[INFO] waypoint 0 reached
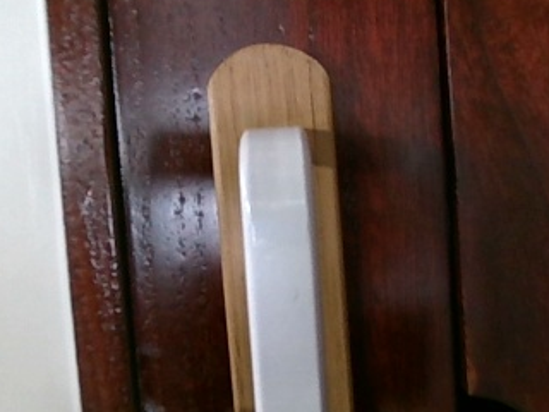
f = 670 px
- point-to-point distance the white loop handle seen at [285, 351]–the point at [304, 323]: 0.7cm.
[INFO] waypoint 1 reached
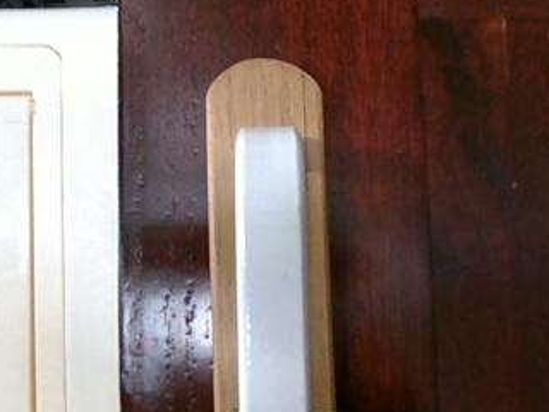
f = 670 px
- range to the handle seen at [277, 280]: 13.2cm.
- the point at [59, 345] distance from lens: 26.8cm.
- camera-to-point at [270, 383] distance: 13.0cm.
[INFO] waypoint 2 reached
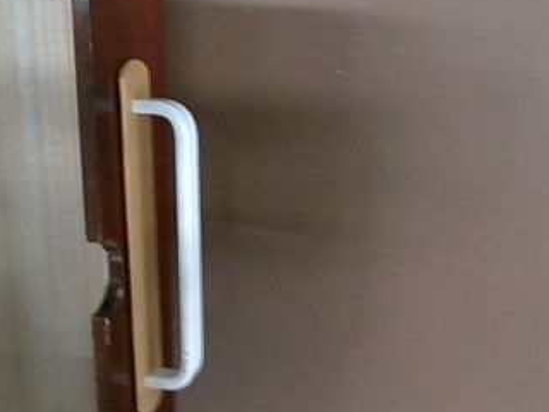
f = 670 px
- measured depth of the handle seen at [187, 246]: 37.3cm.
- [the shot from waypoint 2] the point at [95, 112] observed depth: 32.9cm.
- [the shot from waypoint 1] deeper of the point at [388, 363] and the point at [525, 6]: The point at [525, 6].
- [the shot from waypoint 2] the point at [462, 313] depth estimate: 48.5cm.
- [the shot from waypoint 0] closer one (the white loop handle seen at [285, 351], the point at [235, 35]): The white loop handle seen at [285, 351].
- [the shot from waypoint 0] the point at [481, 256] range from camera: 15.8cm.
